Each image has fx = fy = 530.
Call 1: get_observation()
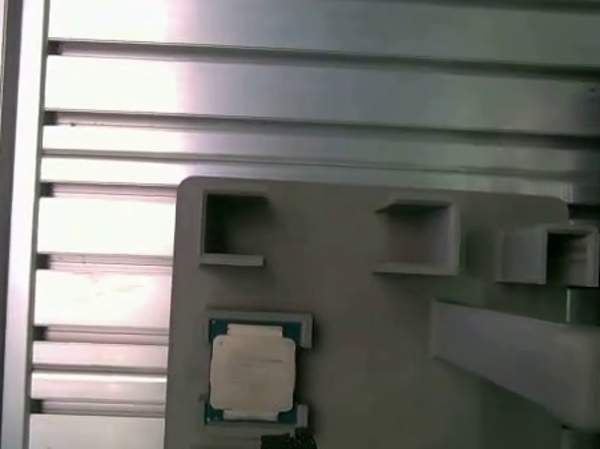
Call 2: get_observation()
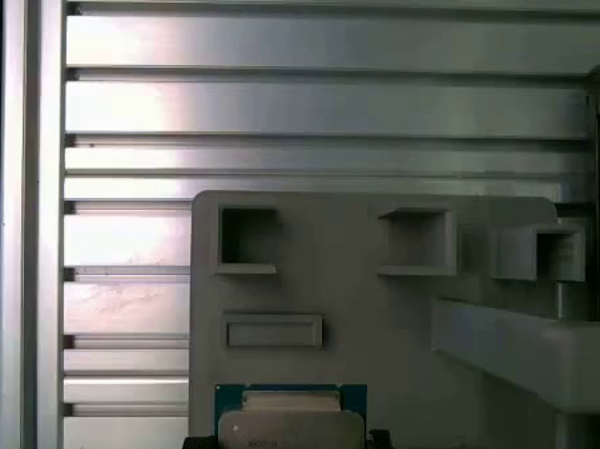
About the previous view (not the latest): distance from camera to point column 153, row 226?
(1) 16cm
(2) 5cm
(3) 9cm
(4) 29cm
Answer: (4) 29cm
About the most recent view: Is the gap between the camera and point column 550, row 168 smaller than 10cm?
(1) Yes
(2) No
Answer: (2) No
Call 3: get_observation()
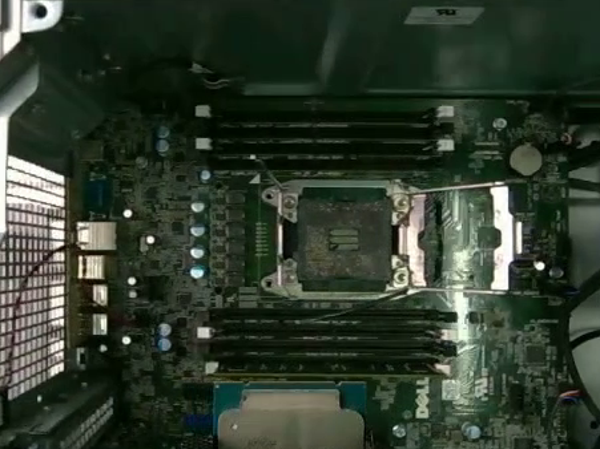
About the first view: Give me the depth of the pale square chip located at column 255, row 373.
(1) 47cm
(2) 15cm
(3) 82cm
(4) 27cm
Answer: (4) 27cm
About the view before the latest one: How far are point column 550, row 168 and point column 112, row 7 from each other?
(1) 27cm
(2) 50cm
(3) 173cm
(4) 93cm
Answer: (1) 27cm
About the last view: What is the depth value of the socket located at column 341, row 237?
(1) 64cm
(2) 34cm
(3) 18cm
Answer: (2) 34cm
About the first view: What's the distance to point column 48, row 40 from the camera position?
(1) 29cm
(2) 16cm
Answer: (1) 29cm
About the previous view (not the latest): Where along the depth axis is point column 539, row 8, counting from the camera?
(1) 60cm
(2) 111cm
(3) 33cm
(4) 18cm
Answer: (3) 33cm
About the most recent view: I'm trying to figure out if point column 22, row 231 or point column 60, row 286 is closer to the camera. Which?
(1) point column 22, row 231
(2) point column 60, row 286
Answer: (1) point column 22, row 231
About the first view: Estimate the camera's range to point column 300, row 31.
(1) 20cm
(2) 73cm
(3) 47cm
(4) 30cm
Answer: (4) 30cm
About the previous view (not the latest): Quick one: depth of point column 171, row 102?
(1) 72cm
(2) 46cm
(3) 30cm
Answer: (3) 30cm
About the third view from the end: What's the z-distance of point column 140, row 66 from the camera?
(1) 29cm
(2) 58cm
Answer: (1) 29cm
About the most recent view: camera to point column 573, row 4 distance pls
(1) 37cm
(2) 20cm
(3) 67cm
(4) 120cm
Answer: (2) 20cm
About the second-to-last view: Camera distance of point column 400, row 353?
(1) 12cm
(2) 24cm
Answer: (2) 24cm
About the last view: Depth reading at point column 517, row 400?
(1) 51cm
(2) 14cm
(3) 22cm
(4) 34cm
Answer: (4) 34cm
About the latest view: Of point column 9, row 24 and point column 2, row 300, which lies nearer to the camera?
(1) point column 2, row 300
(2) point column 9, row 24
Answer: (2) point column 9, row 24
